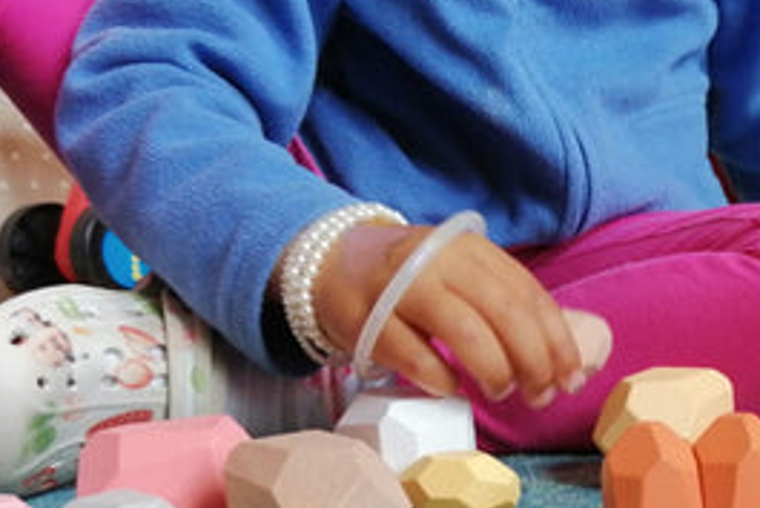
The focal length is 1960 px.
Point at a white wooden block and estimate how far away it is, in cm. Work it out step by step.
Position in the image: (408, 426)
Edges: (336, 423), (471, 429)
Span in pixels = sqrt((471 - 336)**2 + (429 - 423)**2) = 135 px
Actual span ~ 5.0 cm
Depth = focal length * actual span / span in pixels = 1960 * 5.0 / 135 = 72.6 cm
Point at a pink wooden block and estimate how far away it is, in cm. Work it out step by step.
Position in the image: (170, 469)
Edges: (84, 446), (225, 486)
Span in pixels = sqrt((225 - 84)**2 + (486 - 446)**2) = 147 px
Actual span ~ 5.1 cm
Depth = focal length * actual span / span in pixels = 1960 * 5.1 / 147 = 68.0 cm
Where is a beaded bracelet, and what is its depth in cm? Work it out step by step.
Position in the image: (311, 268)
Edges: (296, 340), (345, 208)
Span in pixels = sqrt((345 - 296)**2 + (340 - 208)**2) = 141 px
Actual span ~ 5.0 cm
Depth = focal length * actual span / span in pixels = 1960 * 5.0 / 141 = 69.5 cm
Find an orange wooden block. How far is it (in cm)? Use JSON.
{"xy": [652, 492], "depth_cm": 63.0}
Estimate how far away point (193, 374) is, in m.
0.820
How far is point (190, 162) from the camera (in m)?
0.730
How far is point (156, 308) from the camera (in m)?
0.838
